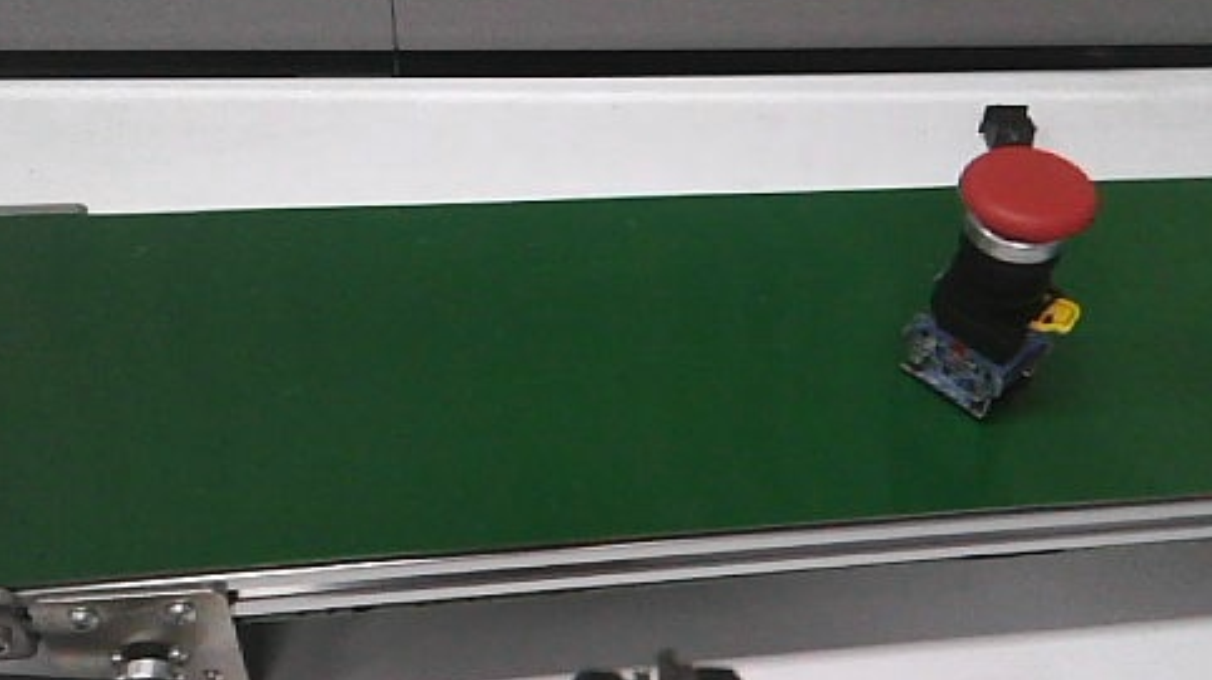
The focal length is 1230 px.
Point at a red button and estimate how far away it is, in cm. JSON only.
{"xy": [1030, 196], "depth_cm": 33.5}
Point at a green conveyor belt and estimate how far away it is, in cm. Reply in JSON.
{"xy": [114, 397], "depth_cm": 36.3}
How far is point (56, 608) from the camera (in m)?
0.32
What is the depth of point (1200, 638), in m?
0.42
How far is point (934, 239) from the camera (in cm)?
43.8
